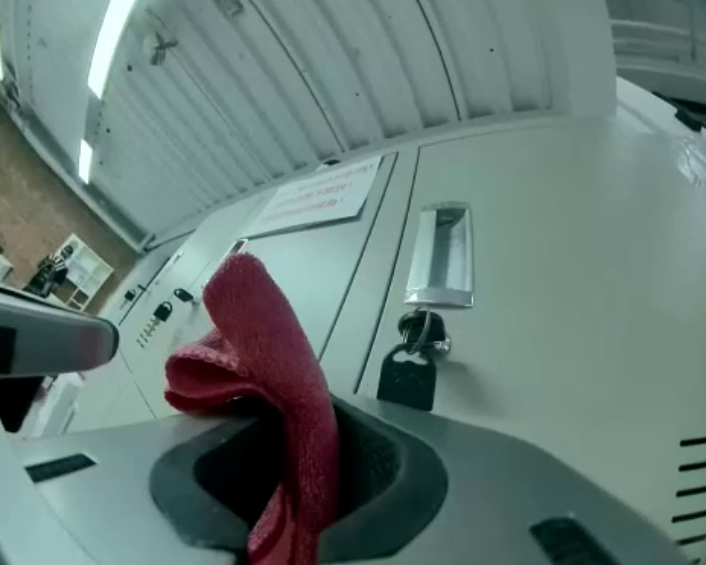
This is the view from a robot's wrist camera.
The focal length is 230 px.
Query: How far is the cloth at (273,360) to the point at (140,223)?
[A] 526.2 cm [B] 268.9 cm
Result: A
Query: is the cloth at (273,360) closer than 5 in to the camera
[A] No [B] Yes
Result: B
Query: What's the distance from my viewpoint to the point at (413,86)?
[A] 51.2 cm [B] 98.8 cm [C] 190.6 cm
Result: B
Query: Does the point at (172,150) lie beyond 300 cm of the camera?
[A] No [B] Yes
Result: A
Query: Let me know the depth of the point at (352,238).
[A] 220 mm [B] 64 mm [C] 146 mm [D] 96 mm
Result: A
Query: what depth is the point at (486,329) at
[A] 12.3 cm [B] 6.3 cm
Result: A
